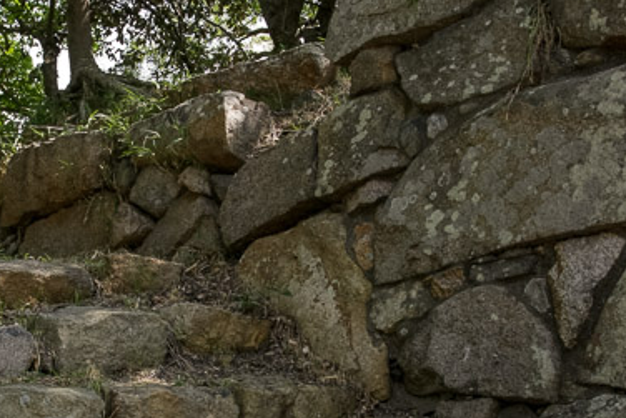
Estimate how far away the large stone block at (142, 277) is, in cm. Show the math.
Edges: (89, 270), (183, 273)
Actual span ≈ 39.1 cm
Span in pixels = sqrt((183 - 89)^2 + (273 - 270)^2) = 94 px
Focal length ≈ 1000 px
Depth = focal length * actual span / span in pixels = 1000 * 39.1 / 94 = 416.0 cm
